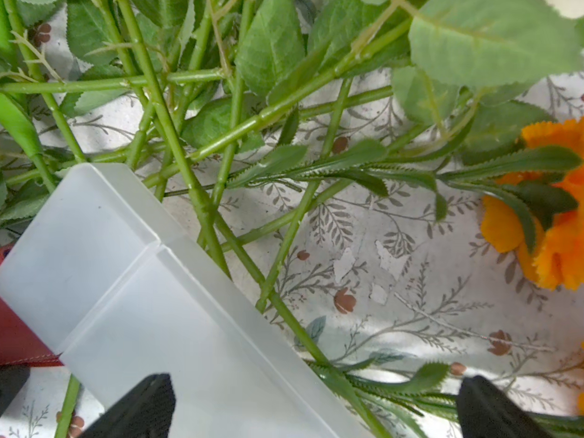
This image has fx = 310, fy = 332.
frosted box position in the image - 195,326
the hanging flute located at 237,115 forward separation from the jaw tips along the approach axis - no hanging flute in view
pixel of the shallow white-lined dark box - not in this picture
